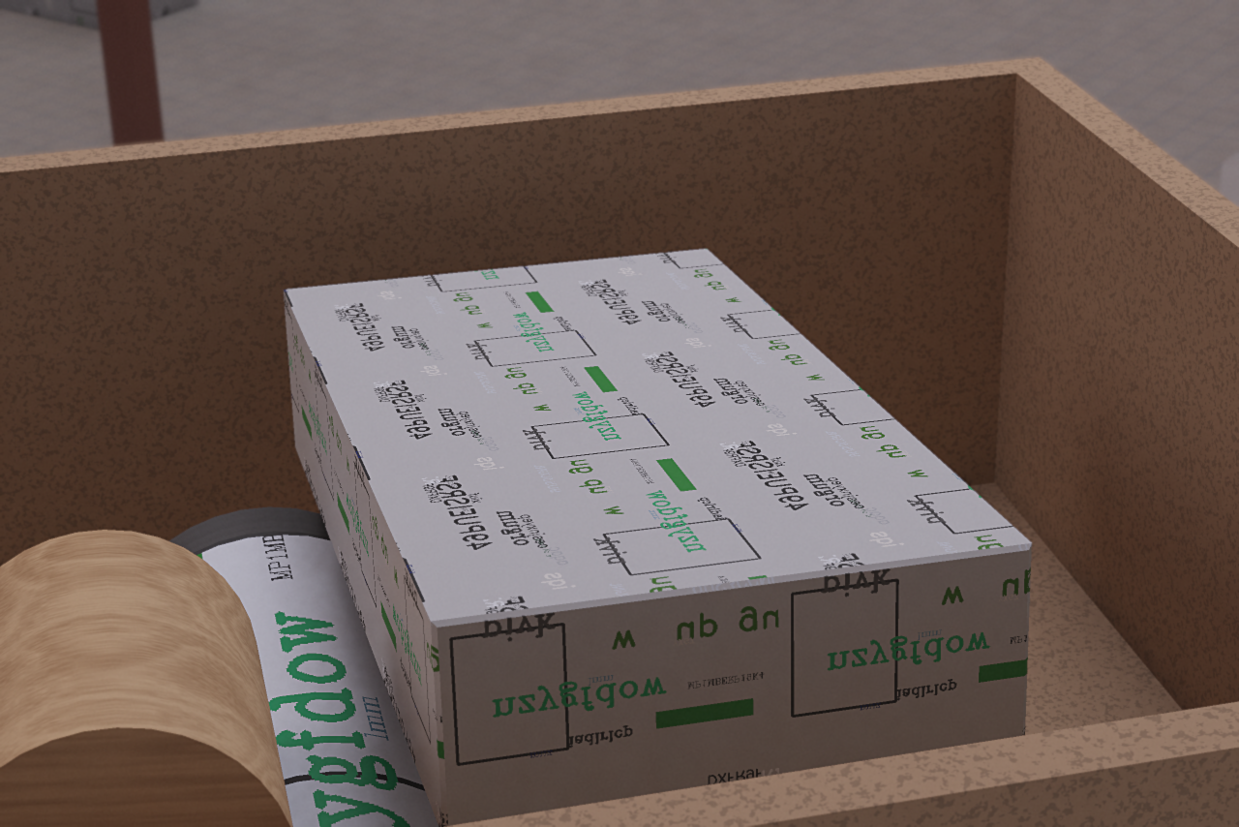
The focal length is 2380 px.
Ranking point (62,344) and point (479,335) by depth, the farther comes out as point (62,344).
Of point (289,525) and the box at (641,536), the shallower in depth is the box at (641,536).
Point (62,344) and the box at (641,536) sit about 9.1 in from each other.
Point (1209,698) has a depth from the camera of 21.1 in.
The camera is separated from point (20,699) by 13.7 in.
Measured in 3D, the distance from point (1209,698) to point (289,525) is 8.2 in.
